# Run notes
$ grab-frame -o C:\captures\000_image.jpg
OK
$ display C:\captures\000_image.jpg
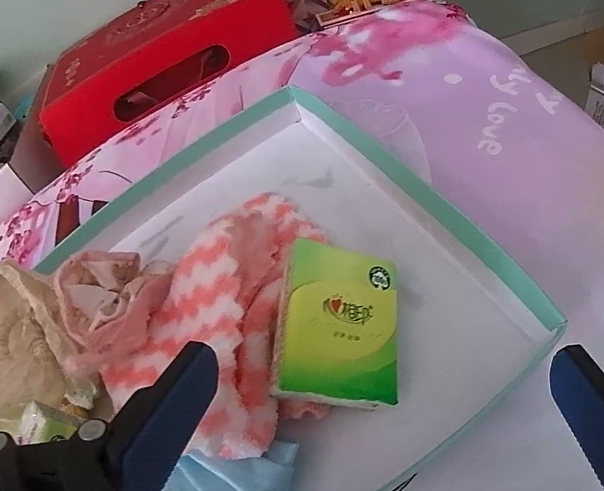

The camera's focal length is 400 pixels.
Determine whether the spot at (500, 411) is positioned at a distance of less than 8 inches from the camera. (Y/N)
Y

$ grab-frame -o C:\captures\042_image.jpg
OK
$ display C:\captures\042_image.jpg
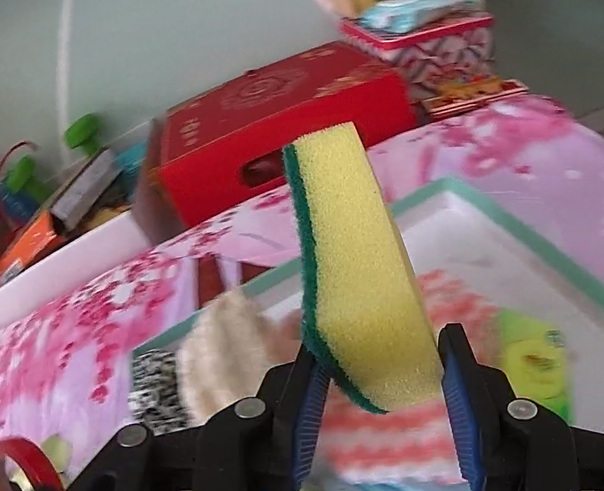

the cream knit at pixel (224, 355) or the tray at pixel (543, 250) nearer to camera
the cream knit

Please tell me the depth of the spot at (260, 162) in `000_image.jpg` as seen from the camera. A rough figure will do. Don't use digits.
eleven inches

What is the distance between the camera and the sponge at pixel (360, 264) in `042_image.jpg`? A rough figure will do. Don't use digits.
four inches

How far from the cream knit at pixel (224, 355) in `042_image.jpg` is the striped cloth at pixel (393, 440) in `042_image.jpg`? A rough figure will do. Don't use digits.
three inches

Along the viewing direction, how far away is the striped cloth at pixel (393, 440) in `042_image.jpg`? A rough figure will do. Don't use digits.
six inches

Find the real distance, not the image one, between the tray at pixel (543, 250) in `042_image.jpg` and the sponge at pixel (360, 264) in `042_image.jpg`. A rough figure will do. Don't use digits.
seven inches

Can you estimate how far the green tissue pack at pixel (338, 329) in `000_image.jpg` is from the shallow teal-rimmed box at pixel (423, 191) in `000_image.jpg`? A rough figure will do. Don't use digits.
three inches

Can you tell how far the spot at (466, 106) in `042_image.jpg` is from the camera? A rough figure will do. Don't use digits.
twenty inches

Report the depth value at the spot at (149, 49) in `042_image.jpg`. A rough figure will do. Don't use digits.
twenty-four inches

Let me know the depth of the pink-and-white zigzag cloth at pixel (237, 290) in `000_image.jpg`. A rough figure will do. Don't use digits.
six inches

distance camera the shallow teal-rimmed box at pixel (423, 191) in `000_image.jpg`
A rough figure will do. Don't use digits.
seven inches

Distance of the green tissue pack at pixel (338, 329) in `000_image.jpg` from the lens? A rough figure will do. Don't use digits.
six inches

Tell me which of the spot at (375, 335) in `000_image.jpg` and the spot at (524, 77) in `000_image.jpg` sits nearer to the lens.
the spot at (375, 335) in `000_image.jpg`

